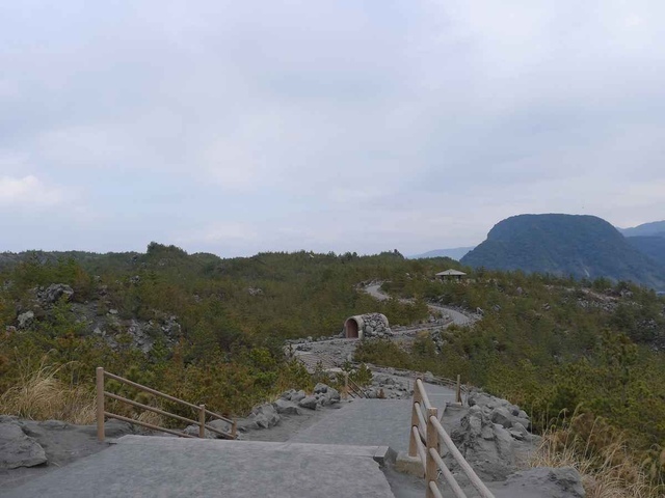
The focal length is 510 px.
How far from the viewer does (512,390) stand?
15875mm

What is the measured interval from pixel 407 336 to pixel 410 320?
598 centimetres

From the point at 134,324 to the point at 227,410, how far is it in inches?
681

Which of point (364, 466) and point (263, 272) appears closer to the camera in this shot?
point (364, 466)

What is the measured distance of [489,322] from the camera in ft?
127

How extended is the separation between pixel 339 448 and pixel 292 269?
7119 cm

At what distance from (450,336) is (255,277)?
40.3 m

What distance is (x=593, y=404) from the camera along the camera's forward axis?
383 inches

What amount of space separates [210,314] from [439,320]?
18885 mm

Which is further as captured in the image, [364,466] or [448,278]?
[448,278]

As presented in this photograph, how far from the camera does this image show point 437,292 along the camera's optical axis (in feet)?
167

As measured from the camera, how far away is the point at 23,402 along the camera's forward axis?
707 cm

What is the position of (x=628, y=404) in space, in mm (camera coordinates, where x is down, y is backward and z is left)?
(3728, -12328, -7095)

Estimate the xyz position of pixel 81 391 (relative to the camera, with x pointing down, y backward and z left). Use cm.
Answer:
(221, -796, 389)

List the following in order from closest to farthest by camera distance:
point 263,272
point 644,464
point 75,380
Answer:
point 644,464 → point 75,380 → point 263,272

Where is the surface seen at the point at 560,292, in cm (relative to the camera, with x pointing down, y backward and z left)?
(497, -5922, -2630)

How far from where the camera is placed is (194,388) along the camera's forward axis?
10.6 meters

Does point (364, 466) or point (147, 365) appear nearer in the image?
point (364, 466)

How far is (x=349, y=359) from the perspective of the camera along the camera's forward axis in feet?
92.4

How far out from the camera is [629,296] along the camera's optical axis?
62594 millimetres

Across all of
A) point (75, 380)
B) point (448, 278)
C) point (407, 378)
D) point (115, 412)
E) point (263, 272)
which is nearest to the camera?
point (115, 412)

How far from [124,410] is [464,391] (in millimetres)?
14695

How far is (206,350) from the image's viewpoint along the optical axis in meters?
23.9
